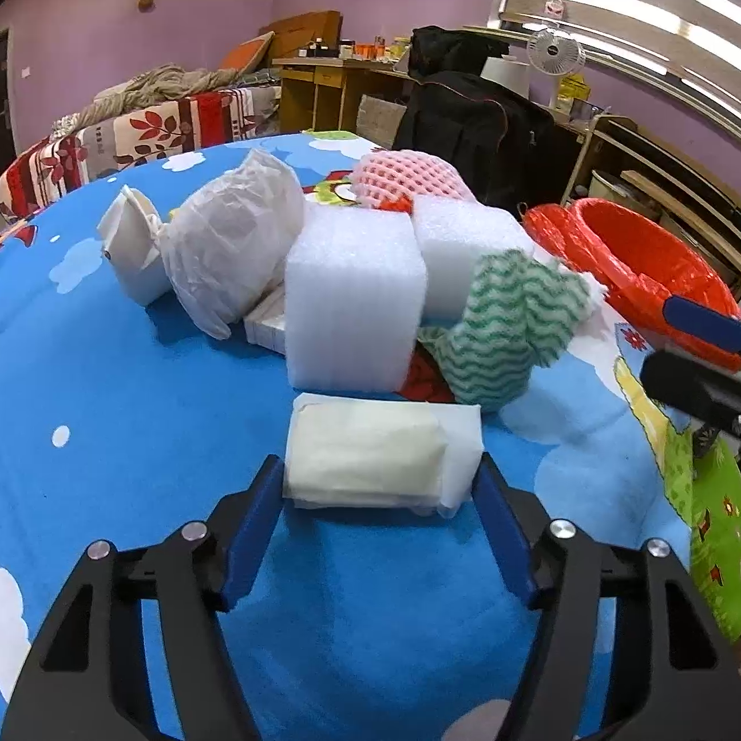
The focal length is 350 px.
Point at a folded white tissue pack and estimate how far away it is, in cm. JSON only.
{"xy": [381, 455], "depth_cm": 11.3}
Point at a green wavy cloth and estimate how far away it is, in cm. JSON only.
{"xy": [507, 335], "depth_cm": 12.2}
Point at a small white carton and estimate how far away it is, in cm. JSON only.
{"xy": [132, 255], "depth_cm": 13.5}
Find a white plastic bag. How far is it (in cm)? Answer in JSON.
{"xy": [232, 249], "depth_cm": 13.9}
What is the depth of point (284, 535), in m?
0.116
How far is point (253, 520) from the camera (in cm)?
8.3
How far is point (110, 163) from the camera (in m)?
1.289
